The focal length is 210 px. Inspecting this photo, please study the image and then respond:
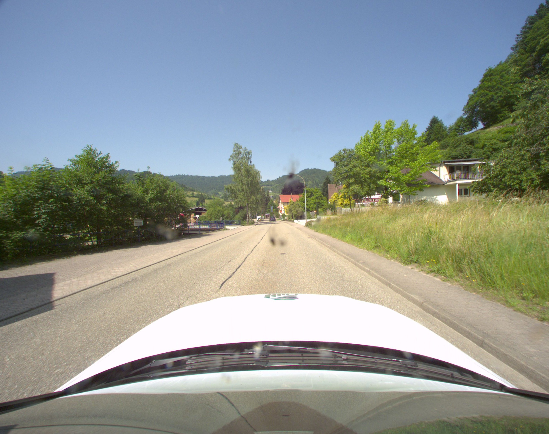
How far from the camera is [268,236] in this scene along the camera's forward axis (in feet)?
53.0

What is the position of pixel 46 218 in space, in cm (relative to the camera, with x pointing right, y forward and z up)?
(-1220, 1079, -12)

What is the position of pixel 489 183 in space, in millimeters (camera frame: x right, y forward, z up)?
(13760, 13372, 2050)

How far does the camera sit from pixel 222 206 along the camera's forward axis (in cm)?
5739

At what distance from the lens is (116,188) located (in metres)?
14.8

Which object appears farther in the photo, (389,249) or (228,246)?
(228,246)

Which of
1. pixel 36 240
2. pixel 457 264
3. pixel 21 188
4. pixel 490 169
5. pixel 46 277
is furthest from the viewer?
pixel 490 169

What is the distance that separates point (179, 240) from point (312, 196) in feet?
141

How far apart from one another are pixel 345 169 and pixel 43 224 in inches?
898

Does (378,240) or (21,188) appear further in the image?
(21,188)

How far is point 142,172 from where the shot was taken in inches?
679

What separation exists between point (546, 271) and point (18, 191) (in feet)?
61.6

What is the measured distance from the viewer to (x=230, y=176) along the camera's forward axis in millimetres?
44231

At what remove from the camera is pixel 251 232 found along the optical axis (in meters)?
21.9

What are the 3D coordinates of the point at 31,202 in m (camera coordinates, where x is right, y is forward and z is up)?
(-12.71, 10.57, 0.66)

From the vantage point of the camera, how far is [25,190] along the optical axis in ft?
34.9

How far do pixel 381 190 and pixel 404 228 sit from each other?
19.5m

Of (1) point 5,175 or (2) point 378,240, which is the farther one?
(1) point 5,175

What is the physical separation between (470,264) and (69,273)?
11232 mm

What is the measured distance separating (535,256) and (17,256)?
65.6 ft

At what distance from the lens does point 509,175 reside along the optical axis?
11567mm

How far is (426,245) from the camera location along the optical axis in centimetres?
542

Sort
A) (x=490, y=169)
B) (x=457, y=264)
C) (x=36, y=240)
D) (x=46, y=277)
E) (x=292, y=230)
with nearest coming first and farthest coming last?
(x=457, y=264) < (x=46, y=277) < (x=36, y=240) < (x=490, y=169) < (x=292, y=230)
